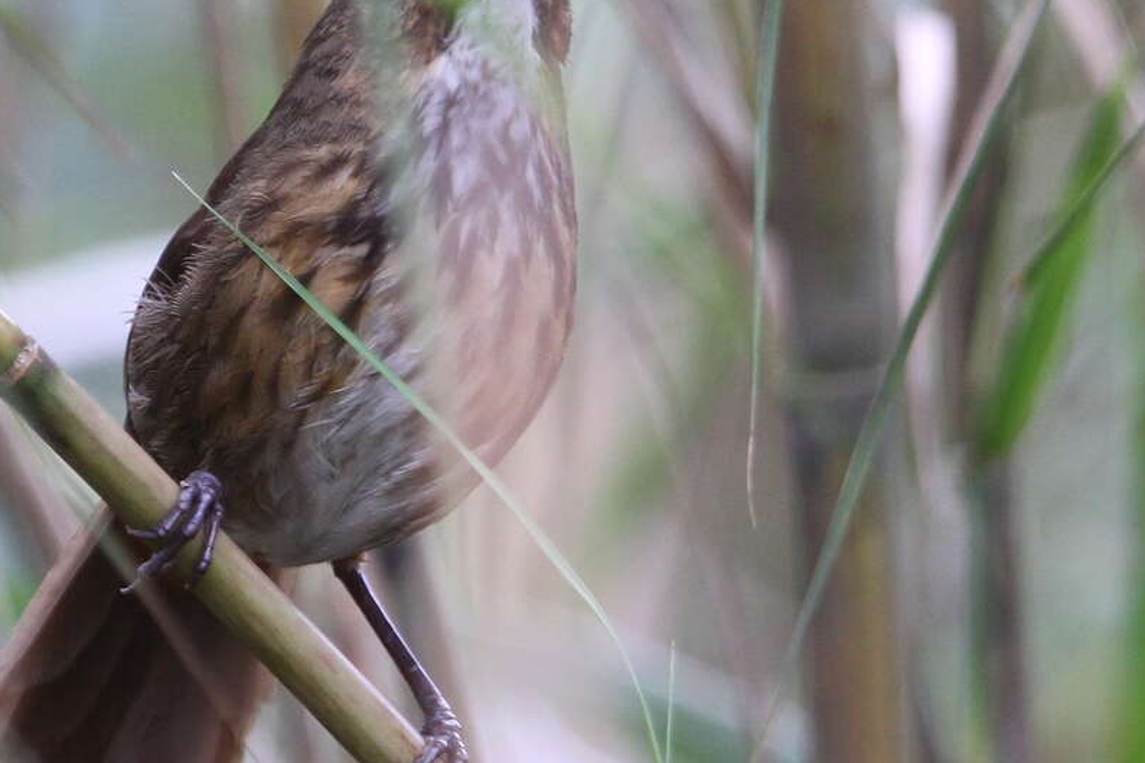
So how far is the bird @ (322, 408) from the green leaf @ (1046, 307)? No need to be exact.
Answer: They're about 0.13 m apart.
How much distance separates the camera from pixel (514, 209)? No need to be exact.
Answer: Looks like 0.67 m.
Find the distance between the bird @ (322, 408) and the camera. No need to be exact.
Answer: Maybe 0.68 m.
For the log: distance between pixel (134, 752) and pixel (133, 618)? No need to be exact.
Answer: Just about 0.03 m.
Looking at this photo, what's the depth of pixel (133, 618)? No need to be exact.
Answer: 0.69 m from the camera.
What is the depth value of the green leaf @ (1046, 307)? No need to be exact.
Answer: I'd say 0.70 m.
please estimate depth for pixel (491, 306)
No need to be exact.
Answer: Its depth is about 0.64 m.
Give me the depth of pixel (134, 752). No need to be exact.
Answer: About 0.67 m from the camera.
